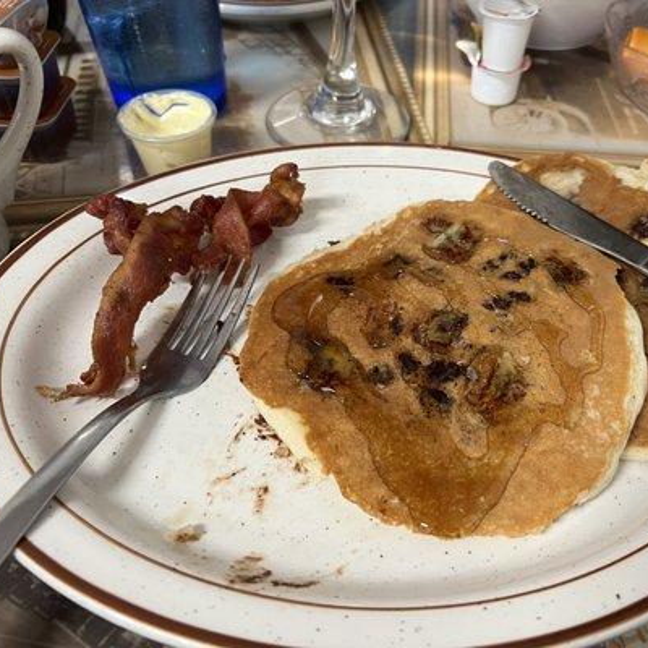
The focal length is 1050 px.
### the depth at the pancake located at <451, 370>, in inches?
14.7 in

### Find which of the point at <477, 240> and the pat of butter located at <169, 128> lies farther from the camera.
The pat of butter located at <169, 128>

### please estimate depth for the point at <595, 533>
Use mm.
355 mm

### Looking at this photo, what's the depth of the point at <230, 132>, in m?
0.528 m

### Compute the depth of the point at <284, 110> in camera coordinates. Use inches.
21.3 in

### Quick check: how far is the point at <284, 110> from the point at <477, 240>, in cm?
17.8 cm

